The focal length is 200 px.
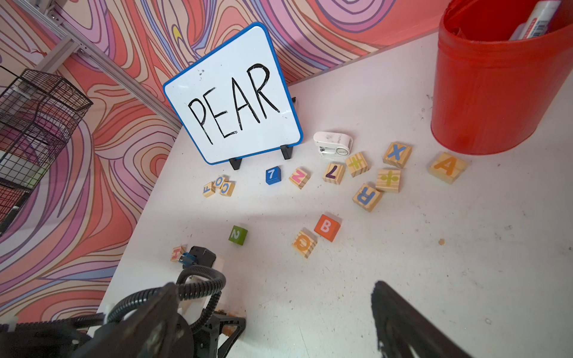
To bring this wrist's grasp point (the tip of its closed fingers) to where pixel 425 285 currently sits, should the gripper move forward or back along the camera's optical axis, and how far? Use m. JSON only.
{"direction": "forward", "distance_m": 0.147}

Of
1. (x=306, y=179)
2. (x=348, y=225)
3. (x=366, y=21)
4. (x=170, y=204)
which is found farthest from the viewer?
(x=170, y=204)

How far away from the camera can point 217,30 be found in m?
0.53

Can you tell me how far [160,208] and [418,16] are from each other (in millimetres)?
802

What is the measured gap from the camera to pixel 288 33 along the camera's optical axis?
0.49 meters

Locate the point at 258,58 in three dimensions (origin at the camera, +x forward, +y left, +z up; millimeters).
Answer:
(361, 33, 202)

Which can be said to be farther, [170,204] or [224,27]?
[170,204]

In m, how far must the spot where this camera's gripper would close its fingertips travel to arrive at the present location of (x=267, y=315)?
0.27

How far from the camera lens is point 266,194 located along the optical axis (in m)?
0.44

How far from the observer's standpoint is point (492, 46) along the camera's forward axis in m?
0.17

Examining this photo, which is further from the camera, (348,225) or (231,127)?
(231,127)

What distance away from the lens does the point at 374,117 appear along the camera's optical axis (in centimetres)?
38.5

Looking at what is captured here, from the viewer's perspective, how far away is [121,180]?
700 mm

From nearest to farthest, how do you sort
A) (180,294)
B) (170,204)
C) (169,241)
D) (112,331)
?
(112,331)
(180,294)
(169,241)
(170,204)

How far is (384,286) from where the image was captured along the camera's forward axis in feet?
0.28

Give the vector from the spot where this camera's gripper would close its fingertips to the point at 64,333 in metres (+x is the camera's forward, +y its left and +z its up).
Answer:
(0.084, 0.191, -0.079)

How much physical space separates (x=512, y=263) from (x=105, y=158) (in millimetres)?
948

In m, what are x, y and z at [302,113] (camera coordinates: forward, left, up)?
(0.497, -0.063, 0.151)

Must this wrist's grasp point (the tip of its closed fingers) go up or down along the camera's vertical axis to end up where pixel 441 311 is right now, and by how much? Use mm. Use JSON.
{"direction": "down", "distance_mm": 89}

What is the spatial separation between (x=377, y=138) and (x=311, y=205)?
0.537 ft

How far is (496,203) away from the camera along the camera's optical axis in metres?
0.24

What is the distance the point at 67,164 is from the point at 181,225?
0.39m

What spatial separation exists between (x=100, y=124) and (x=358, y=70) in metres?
0.80

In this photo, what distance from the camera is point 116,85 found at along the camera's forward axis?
0.70 m

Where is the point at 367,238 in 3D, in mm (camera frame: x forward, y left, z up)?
(298, -134, -83)

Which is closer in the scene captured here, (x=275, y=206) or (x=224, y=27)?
(x=275, y=206)

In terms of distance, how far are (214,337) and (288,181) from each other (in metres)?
0.27
